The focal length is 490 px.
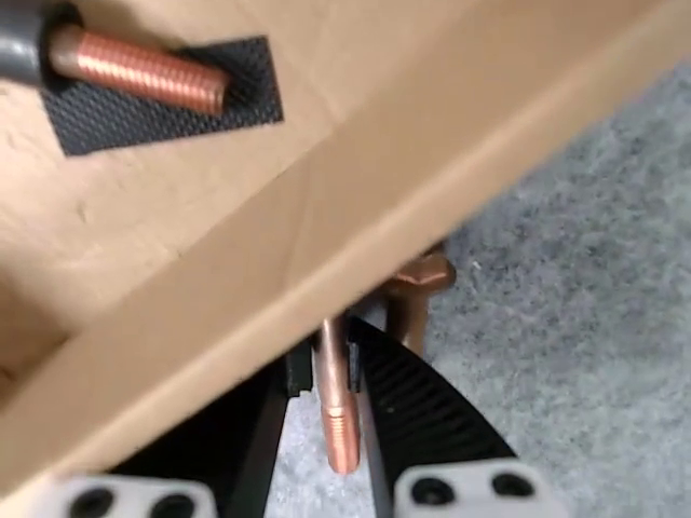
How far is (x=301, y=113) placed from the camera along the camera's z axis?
0.09 m

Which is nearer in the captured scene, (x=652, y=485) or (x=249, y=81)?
(x=249, y=81)

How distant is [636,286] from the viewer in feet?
0.34

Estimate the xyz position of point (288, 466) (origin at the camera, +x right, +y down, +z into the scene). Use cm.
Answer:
(-1.2, 5.8, 13.4)

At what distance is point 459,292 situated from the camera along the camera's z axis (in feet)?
0.34

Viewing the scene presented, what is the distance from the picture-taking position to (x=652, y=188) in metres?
0.09

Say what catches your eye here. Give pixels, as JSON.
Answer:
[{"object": "bare copper bolt", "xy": [337, 414]}]

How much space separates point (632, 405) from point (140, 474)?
112mm

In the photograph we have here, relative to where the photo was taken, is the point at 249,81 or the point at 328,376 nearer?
the point at 249,81

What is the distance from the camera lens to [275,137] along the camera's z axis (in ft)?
0.30

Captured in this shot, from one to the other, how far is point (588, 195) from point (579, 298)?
2.4cm

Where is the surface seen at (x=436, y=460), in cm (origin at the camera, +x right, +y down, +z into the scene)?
(1.8, 3.5, 8.3)

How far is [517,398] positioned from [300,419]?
0.175 ft

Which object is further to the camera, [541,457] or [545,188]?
[541,457]

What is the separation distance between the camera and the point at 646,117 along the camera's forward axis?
85mm

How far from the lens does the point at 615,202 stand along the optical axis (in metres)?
0.09

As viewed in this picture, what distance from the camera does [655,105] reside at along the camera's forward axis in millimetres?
84

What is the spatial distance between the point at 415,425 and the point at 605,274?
0.05 metres
